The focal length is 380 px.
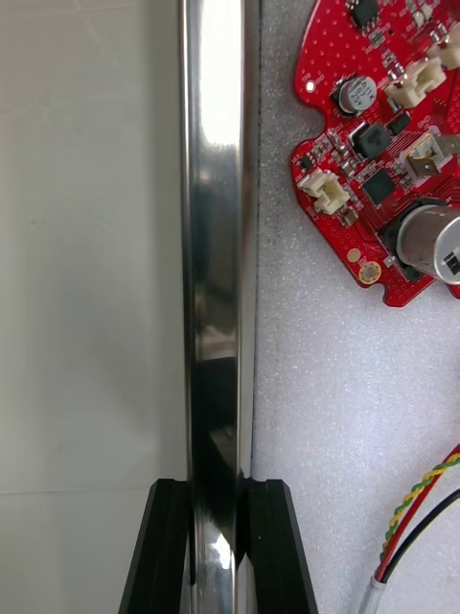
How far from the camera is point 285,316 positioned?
108 millimetres

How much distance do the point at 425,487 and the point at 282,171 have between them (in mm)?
112

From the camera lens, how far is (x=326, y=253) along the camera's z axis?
103mm

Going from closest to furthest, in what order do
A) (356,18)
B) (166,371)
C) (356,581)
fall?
(356,18)
(166,371)
(356,581)

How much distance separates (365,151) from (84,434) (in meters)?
0.114

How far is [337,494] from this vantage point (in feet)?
0.407

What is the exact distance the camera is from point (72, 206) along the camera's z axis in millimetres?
99

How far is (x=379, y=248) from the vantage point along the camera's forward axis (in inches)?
4.03

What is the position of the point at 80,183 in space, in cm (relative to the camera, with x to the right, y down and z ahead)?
(-3.7, -3.2, 9.8)

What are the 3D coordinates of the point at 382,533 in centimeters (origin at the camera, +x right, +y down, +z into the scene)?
(5.5, 7.8, 12.8)

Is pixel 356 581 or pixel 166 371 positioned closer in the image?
pixel 166 371

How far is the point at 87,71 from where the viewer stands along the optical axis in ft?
0.300

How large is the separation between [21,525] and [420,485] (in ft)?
0.438

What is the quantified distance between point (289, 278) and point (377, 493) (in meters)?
0.079

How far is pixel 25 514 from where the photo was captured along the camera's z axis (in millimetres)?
124

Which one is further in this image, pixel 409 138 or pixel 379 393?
pixel 379 393

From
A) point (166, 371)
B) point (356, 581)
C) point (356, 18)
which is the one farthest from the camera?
point (356, 581)

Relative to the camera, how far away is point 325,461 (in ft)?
0.398

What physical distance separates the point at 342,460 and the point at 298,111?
0.104 meters

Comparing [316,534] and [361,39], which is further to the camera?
[316,534]

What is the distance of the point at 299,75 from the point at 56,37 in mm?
59

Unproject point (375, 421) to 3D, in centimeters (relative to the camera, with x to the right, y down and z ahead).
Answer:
(4.8, 3.6, 11.8)

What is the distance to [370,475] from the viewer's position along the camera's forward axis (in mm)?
123
